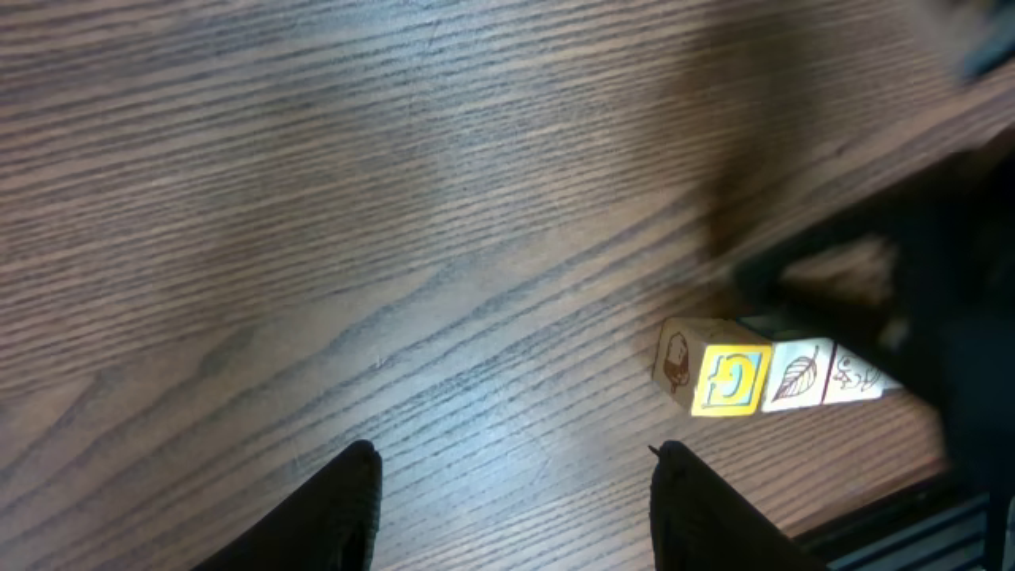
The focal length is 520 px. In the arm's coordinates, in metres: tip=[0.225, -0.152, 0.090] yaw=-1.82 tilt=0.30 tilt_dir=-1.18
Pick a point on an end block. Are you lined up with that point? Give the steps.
End block: at (722, 378)
Spot straight below the gripper: (441, 302)
Gap right in the picture ≈ 0.101 m
Gap up in the picture ≈ -0.028 m
Picture right, in the arm's axes = (cos(yaw), sin(yaw)) = (cos(-1.82), sin(-1.82)) = (-0.247, -0.969)
Picture up, in the arm's axes = (-sin(yaw), cos(yaw)) = (0.969, -0.247)
Move = gap right × picture right + gap up × picture up = 0.101 × (-0.247, -0.969) + (-0.028) × (0.969, -0.247) = (-0.052, -0.091) m
Target = tip + move = (0.225, -0.152) + (-0.052, -0.091) = (0.173, -0.243) m
Distance to move = √((-0.052)² + (-0.091)²) = 0.105 m
Lined up (within 0.02 m)? 0.105 ≥ 0.02, so no
